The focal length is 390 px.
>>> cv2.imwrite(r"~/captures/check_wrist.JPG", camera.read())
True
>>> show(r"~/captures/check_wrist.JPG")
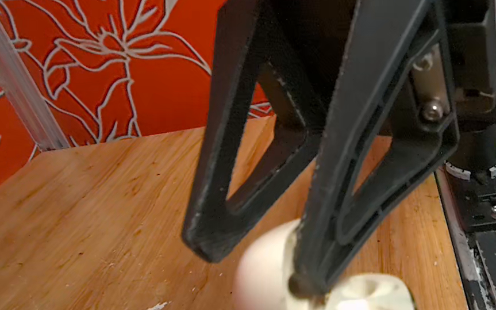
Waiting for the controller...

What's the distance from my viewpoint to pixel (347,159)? 9.5 cm
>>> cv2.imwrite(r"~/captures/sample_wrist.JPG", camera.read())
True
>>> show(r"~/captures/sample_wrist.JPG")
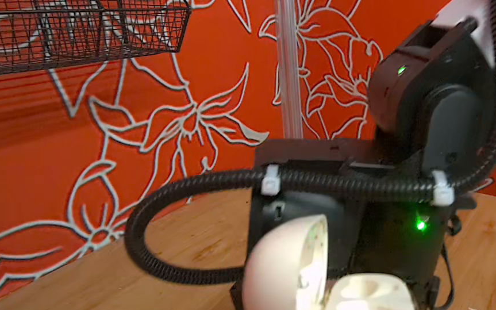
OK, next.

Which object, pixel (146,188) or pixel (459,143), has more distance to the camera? pixel (146,188)
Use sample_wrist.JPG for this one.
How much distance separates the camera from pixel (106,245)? 69.1 cm
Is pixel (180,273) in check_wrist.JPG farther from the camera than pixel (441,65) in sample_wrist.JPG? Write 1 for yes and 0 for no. 1
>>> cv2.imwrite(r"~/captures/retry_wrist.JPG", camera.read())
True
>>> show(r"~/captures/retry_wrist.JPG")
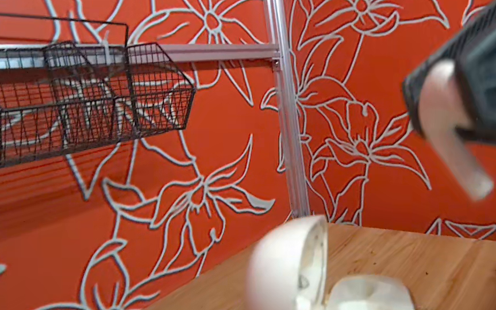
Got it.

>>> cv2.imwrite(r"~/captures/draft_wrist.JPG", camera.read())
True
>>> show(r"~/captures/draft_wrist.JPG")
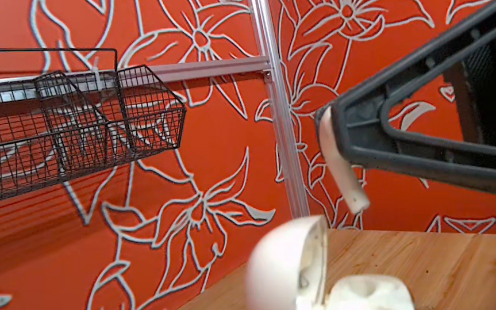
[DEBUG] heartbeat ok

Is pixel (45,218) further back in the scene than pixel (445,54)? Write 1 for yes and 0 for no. 1
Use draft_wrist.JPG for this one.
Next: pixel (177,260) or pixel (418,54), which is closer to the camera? pixel (418,54)
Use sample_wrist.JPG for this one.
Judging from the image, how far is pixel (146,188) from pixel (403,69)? 62.3 cm
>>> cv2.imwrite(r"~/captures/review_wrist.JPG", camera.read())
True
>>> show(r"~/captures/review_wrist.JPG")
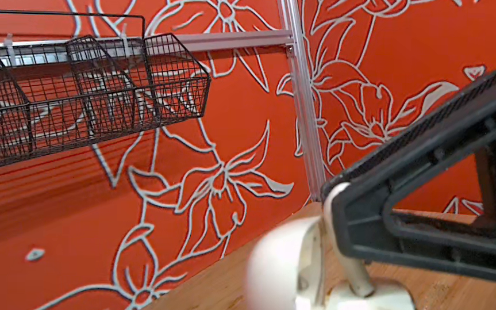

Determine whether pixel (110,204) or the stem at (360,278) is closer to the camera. the stem at (360,278)
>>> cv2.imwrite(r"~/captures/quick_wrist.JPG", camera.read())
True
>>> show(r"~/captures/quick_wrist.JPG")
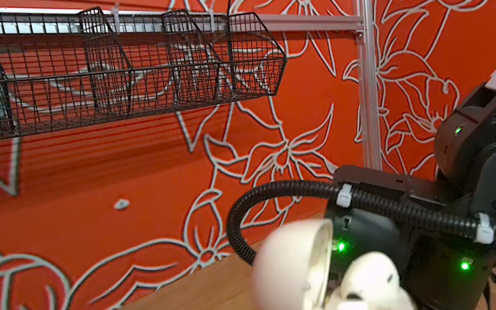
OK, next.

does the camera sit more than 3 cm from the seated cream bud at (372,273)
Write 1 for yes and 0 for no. 1
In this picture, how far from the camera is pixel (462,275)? 23.1 cm
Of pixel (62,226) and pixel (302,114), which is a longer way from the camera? pixel (302,114)
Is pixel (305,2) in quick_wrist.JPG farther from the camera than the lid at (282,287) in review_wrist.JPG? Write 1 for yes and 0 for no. 1
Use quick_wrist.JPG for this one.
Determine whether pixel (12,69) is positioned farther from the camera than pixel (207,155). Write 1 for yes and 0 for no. 0
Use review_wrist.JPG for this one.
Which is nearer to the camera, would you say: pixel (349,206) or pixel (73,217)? pixel (349,206)
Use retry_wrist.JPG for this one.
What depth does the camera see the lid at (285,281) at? 7.7 cm
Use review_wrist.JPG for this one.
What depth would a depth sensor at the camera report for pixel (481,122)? 9.0 cm
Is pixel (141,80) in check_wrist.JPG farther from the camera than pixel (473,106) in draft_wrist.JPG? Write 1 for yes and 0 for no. 1
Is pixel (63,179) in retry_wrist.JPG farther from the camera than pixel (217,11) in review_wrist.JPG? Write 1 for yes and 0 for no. 0
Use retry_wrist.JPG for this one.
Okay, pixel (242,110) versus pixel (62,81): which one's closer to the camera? pixel (62,81)
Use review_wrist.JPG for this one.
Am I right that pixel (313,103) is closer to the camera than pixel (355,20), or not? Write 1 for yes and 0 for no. 0
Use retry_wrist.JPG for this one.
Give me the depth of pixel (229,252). 89.1 cm
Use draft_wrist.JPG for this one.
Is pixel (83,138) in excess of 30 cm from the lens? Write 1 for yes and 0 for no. 1
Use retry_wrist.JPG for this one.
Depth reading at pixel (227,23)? 88.0 cm
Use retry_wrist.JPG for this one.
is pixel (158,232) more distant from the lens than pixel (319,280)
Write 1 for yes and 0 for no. 1
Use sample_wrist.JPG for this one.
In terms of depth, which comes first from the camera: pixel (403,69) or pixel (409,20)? pixel (403,69)
